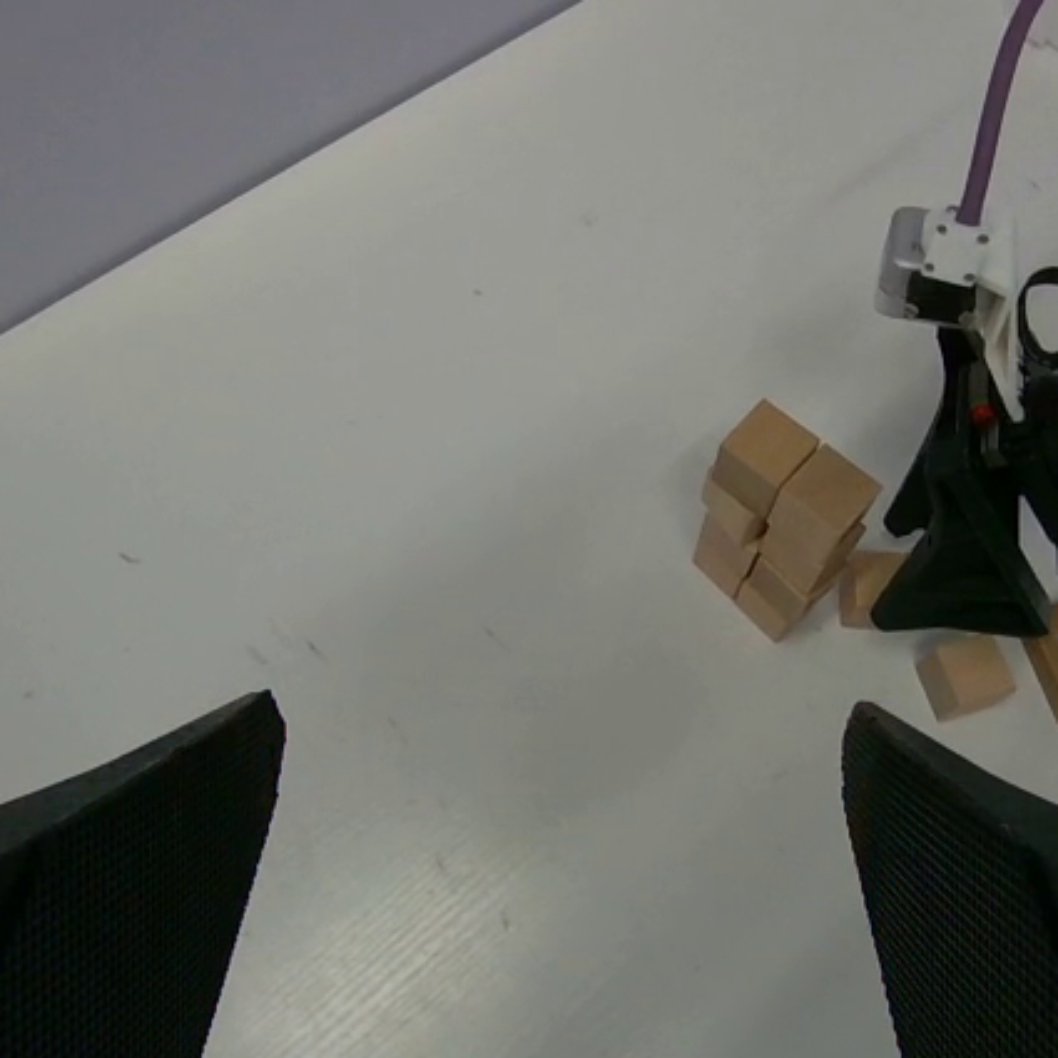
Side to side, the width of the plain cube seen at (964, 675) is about 3.9 cm.
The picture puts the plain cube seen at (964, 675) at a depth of 45.2 cm.
